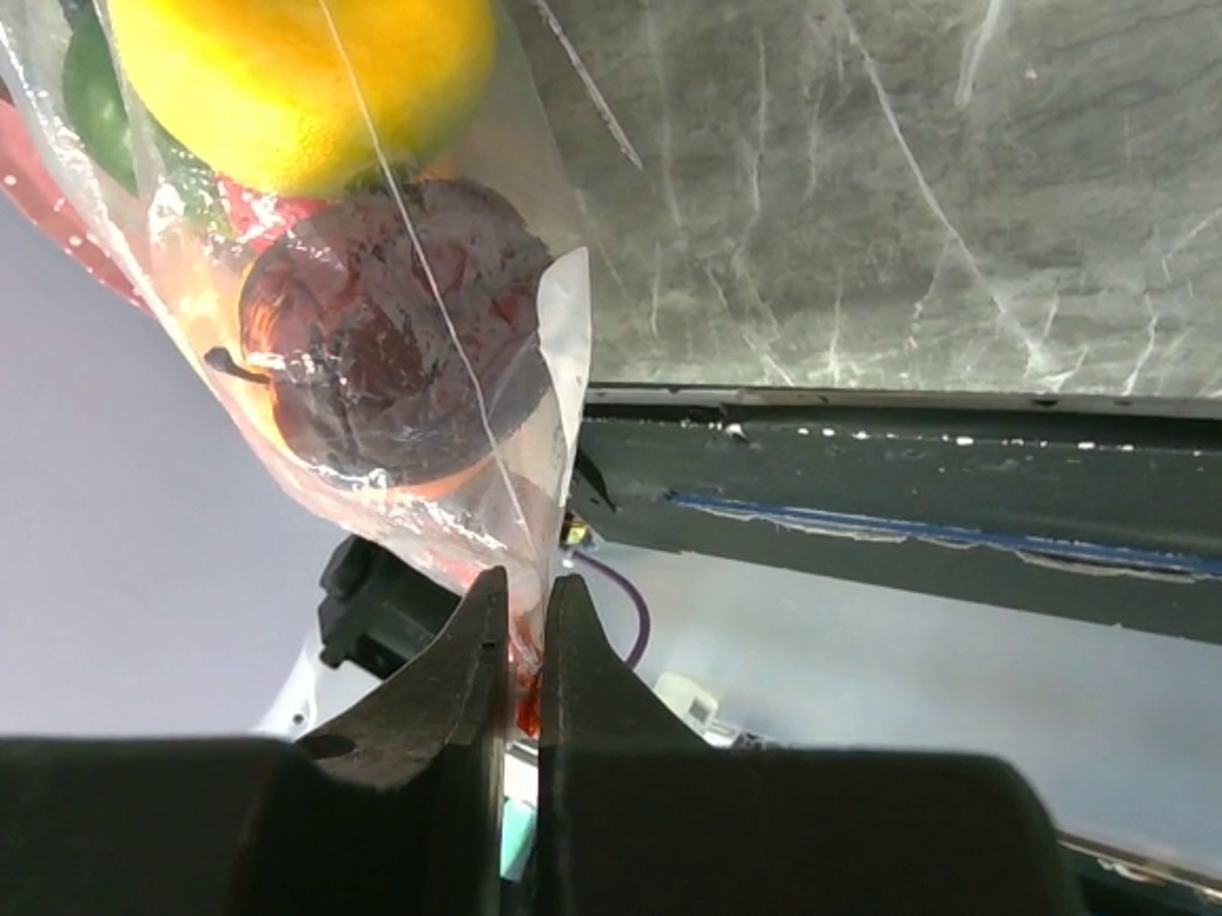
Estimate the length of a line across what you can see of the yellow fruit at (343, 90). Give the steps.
True span: about 6.8 cm
Opposite edges: (136, 90), (482, 90)
Span in the image = 482 - 136 = 346 px
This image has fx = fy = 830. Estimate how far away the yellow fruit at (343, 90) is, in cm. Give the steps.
Depth = focal length * true span / span in the image = 830 * 6.8 / 346 = 16.3 cm
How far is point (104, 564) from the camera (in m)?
0.648
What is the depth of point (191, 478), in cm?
68.8
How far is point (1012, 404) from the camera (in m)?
0.266
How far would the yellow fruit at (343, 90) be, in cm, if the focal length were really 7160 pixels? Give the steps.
Depth = focal length * true span / span in the image = 7160 * 6.8 / 346 = 140.7 cm
